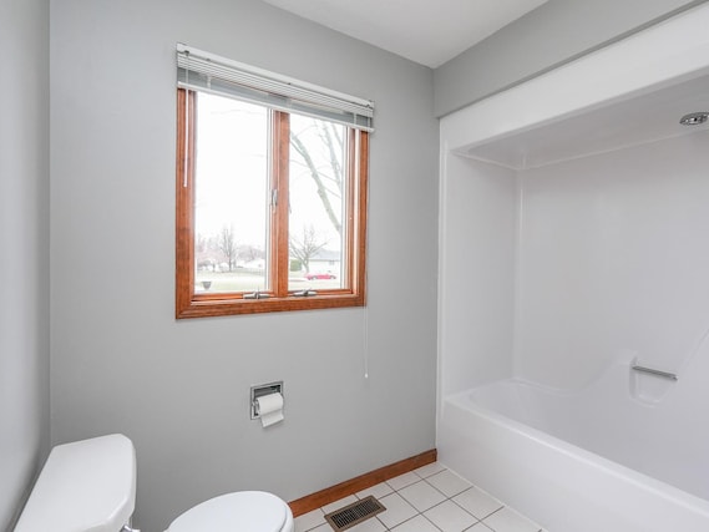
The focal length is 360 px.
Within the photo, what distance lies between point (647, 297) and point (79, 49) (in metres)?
2.97

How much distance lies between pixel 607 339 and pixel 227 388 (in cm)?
223

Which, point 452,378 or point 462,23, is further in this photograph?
point 452,378

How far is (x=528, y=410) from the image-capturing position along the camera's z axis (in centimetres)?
251

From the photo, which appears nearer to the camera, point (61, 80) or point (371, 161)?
point (61, 80)

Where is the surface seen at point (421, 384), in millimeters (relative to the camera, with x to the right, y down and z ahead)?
(436, 761, 2327)

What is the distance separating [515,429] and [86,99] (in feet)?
7.88

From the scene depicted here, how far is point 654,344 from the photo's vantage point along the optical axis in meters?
2.02

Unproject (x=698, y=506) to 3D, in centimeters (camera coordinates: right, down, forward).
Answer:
(122, 85, 124)

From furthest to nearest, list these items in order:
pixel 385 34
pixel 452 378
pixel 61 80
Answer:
pixel 452 378
pixel 385 34
pixel 61 80

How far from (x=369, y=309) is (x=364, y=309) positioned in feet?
0.11

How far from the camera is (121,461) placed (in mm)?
1164

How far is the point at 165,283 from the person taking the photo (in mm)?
1577

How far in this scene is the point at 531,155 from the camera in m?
2.39

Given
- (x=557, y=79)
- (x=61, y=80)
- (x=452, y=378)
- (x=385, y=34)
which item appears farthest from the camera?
(x=452, y=378)

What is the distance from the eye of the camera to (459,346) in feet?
7.86

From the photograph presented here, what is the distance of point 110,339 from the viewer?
1.48 metres

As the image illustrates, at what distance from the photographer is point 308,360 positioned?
6.33 feet

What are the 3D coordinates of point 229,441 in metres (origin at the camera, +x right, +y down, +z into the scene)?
(-0.58, 0.82, 1.73)

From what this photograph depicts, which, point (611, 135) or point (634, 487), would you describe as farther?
point (611, 135)

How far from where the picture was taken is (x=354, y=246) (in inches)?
82.1

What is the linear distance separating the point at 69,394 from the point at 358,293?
52.0 inches

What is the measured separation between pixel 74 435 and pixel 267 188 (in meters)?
1.28
